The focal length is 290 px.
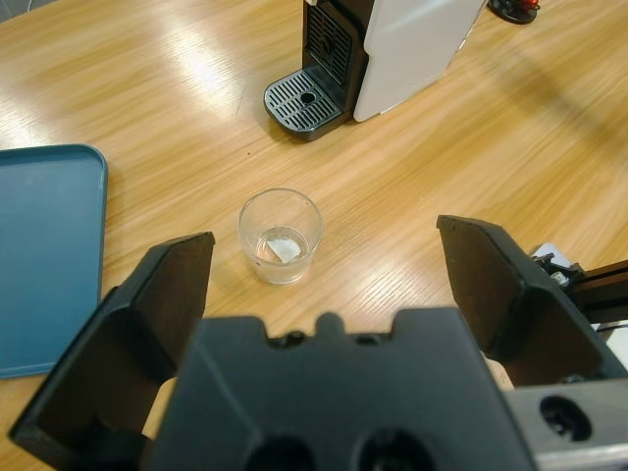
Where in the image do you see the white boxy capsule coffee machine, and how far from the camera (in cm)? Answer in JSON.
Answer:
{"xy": [393, 48], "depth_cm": 30.4}

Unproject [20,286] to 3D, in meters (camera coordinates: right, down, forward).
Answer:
(-0.296, 0.031, 0.279)

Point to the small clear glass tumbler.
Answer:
(282,234)

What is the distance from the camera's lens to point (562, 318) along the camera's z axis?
0.07 m

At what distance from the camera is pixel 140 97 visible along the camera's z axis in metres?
0.37

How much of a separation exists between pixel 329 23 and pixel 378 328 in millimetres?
317

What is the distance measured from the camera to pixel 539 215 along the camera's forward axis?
1.277ft

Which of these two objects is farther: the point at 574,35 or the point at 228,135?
the point at 574,35

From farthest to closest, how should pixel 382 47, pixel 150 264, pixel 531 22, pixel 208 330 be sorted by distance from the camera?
pixel 531 22
pixel 382 47
pixel 150 264
pixel 208 330

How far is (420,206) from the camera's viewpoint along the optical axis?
0.37m

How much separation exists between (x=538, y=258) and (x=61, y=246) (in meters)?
0.53

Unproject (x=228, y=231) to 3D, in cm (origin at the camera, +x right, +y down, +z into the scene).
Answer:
(-10.4, -2.6, 32.7)

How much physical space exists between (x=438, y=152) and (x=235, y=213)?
28.4 cm

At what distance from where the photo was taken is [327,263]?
0.33 metres

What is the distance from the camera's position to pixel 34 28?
0.38 m

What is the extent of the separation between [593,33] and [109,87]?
0.87 metres

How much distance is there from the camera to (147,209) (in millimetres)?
322

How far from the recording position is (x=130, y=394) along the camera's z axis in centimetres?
7.6

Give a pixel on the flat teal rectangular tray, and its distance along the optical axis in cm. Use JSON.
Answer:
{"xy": [44, 255], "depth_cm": 29.1}

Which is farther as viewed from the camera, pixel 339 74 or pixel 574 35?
pixel 574 35
